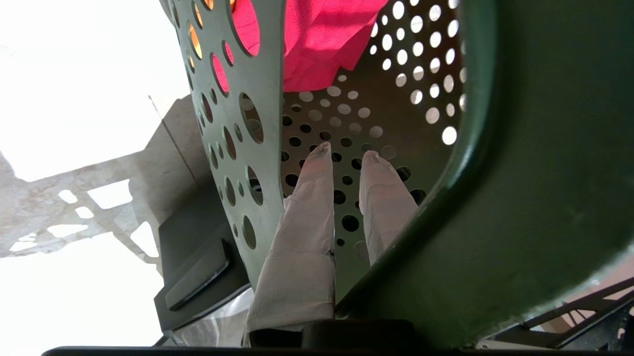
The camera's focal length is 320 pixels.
In the comparison between the spot at pixel <24, 199> and the spot at pixel <59, 17>, the closer to the camera is the spot at pixel <59, 17>.
The Euclidean distance from the spot at pixel <55, 103> to the spot at pixel <24, 199> measures 164 millimetres.
Checking the spot at pixel <175, 277> against the spot at pixel <40, 59>, the one with less depth is the spot at pixel <40, 59>.
In camera coordinates, the spot at pixel <73, 132> has a depth of 402 millimetres.
The range from the camera to the spot at pixel <55, 103> is 368 millimetres.
The depth of the spot at pixel <215, 225> is 445 millimetres.
